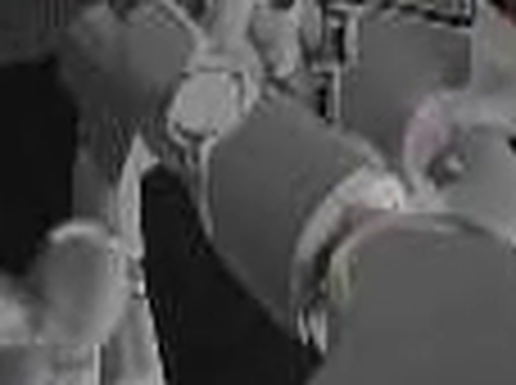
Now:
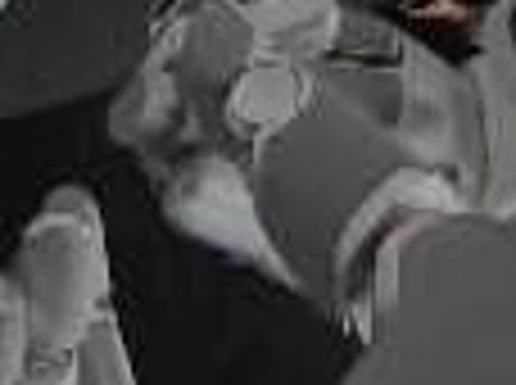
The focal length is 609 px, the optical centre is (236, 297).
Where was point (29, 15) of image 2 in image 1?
out of view
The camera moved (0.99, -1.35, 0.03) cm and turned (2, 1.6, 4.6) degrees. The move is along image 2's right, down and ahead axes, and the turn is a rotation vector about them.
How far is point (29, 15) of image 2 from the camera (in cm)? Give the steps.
Same point in image 1: out of view, so can't triangulate
Depth ≈ 36.6 cm
